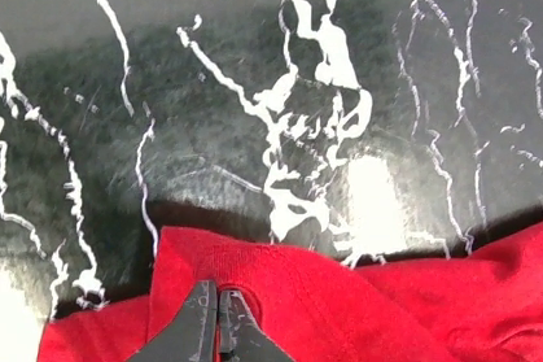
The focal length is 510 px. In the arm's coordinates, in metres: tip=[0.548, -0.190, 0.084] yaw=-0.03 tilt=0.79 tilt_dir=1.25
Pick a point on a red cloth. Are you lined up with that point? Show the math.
Red cloth: at (533, 314)
Spot straight below the gripper: (189, 272)
Gap right in the picture ≈ 0.180 m
Gap up in the picture ≈ -0.033 m
Picture right, in the arm's axes = (cos(yaw), sin(yaw)) = (cos(-0.03), sin(-0.03)) = (1.000, -0.030)
Picture up, in the arm's axes = (-sin(yaw), cos(yaw)) = (0.030, 1.000)
Move = gap right × picture right + gap up × picture up = 0.180 × (1.000, -0.030) + (-0.033) × (0.030, 1.000) = (0.179, -0.038) m
Target = tip + move = (0.548, -0.190) + (0.179, -0.038) = (0.727, -0.228) m
Distance to move = √(0.179² + (-0.038)²) = 0.183 m
Lined up (within 0.02 m)? 0.183 ≥ 0.02, so no
